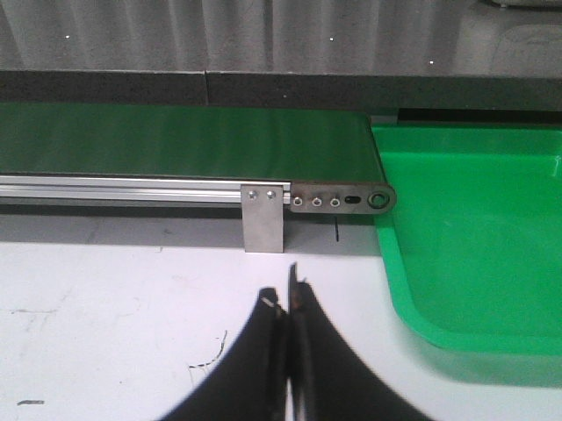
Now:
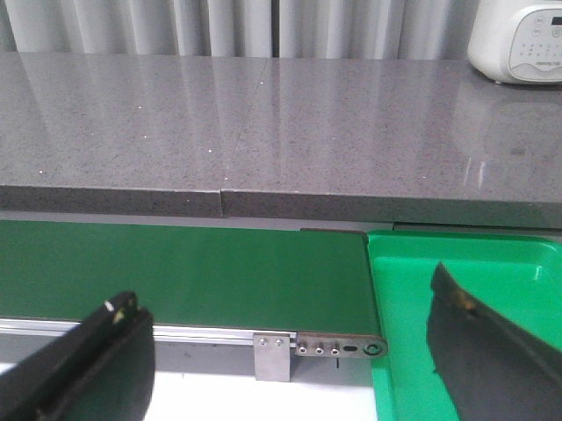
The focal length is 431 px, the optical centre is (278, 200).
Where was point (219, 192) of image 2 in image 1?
[204, 73]
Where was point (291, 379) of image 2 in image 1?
[284, 249]
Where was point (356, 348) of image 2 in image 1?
[360, 199]
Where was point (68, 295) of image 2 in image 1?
[27, 155]
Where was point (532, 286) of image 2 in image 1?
[551, 174]
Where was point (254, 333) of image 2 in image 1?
[241, 185]
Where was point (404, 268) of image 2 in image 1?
[409, 161]
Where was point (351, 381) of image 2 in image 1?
[353, 252]
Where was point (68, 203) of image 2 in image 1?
[36, 89]
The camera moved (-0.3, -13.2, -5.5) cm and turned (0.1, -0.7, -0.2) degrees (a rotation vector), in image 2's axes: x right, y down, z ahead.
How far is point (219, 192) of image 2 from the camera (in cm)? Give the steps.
In image 1: (204, 73)
Lens distortion: small
Without the rotation = (204, 73) rotated by (-0.1, 0.7, 0.2) degrees = (210, 74)
Shift in y = 74 - 192 = -118 px
Pixels from centre = 74 - 200 = -126 px
Depth = (focal length * move down - pixels from centre * move ahead) / shift = (431 * (-13.2) - (-126) * (-5.5)) / (-118) = (-5689.2 - 693) / (-118) = -6382.2 / (-118) = 54.1 cm
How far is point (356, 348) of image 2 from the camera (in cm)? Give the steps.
In image 1: (360, 199)
Lens distortion: small
Without the rotation = (360, 199) rotated by (-0.1, 0.7, 0.2) degrees = (365, 200)
Shift in y = 200 - 348 = -148 px
Pixels from centre = 200 - 200 = 0 px
Depth = (focal length * move down - pixels from centre * move ahead) / shift = (431 * (-13.2) - 0 * (-5.5)) / (-148) = (-5689.2 - 0) / (-148) = -5689.2 / (-148) = 38.4 cm
